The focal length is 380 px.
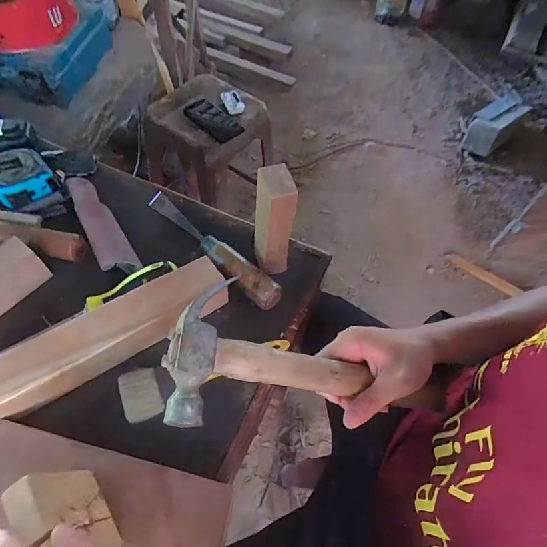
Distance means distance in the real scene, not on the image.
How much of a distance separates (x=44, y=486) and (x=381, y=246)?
1.331 m

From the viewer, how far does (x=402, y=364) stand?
1.102 feet

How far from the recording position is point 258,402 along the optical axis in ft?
1.245

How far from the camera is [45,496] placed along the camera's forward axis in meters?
0.247

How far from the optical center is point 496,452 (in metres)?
0.252

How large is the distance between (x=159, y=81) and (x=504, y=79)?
1.675 meters

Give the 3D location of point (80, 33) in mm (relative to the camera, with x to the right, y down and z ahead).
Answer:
(-420, -515, 853)

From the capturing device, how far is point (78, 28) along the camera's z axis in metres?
0.841

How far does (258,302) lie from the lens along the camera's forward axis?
418mm

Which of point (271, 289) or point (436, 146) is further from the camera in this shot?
point (436, 146)

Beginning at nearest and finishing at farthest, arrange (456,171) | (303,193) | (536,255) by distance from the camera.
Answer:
1. (536,255)
2. (303,193)
3. (456,171)

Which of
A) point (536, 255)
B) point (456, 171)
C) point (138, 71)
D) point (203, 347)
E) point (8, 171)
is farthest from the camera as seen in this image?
point (456, 171)

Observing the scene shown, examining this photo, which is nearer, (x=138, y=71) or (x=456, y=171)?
(x=138, y=71)

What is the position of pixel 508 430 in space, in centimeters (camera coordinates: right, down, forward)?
(15.5, 10.5, 24.7)

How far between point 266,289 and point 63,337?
8.23 inches

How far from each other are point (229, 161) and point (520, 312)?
111.8 cm

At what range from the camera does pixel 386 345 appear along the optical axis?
1.130ft

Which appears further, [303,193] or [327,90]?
[327,90]

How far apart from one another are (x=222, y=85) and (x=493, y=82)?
1.568 m

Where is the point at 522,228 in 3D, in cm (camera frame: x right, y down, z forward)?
(75.3, -13.1, 119.6)

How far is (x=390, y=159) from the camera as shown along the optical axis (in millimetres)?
1675

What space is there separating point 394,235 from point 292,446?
2.865 ft

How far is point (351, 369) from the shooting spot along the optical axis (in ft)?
1.113
